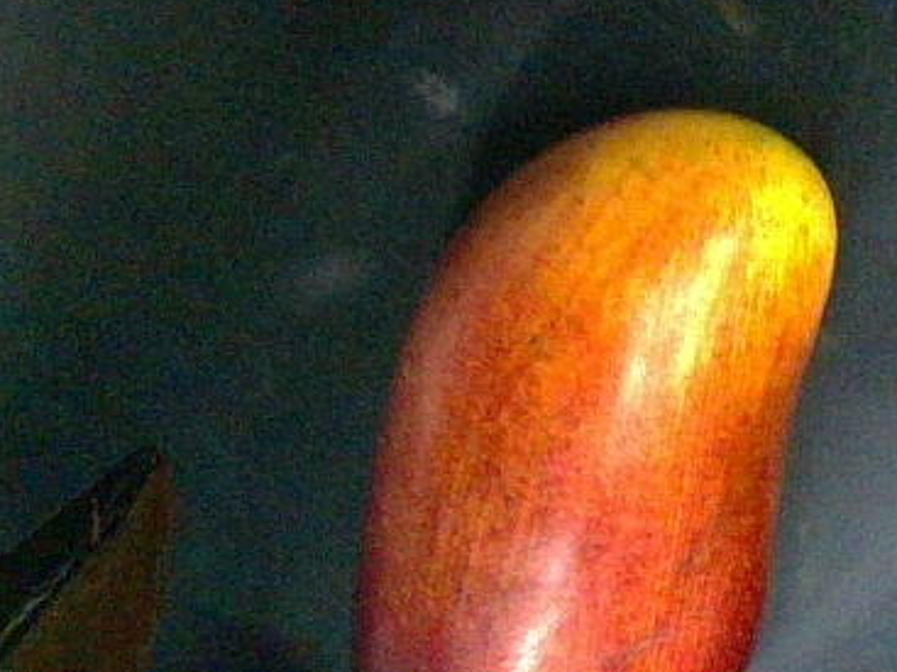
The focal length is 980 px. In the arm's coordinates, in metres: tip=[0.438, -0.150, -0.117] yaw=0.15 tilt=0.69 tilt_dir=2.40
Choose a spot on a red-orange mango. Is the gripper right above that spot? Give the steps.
Red-orange mango: pixel (587, 467)
Spot straight below the gripper: (643, 450)
Gap right in the image ≈ -0.008 m
Gap up in the image ≈ -0.003 m
Image right, in the arm's axes = (cos(yaw), sin(yaw)) = (cos(0.15), sin(0.15)) = (0.989, 0.149)
Image up, in the arm's axes = (-sin(yaw), cos(yaw)) = (-0.149, 0.989)
Move = gap right × image right + gap up × image up = -0.008 × (0.989, 0.149) + (-0.003) × (-0.149, 0.989) = (-0.007, -0.004) m
Target = tip + move = (0.438, -0.150) + (-0.007, -0.004) = (0.431, -0.154) m
Distance to move = √((-0.007)² + (-0.004)²) = 0.008 m
Lined up (within 0.02 m)? 0.008 < 0.02, so yes
